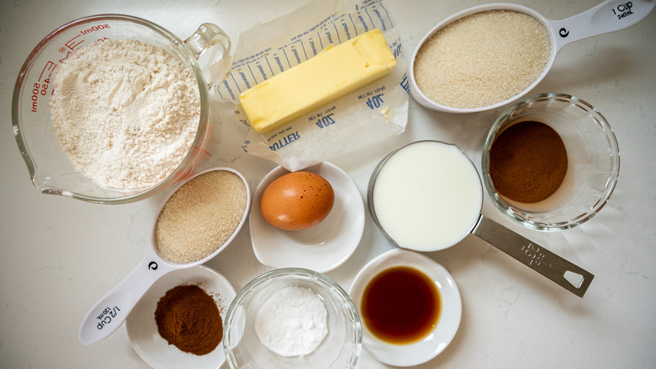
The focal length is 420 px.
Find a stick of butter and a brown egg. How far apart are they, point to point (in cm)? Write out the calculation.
Stick of butter: pixel (318, 80), depth ≈ 30.8 cm
Brown egg: pixel (297, 200), depth ≈ 29.4 cm
Offset across the image ≈ 8.8 cm
Depth offset = 30.8 - 29.4 = 1.4 cm
Straight-line distance = √(offset across the image² + depth offset²) = √(8.8² + 1.4²) = 8.9 cm
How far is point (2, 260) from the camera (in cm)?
33.8
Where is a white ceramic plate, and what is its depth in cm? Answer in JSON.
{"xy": [445, 315], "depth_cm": 33.3}
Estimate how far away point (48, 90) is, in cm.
29.4
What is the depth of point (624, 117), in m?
0.35
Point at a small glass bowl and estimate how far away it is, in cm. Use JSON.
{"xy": [580, 162], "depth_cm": 33.2}
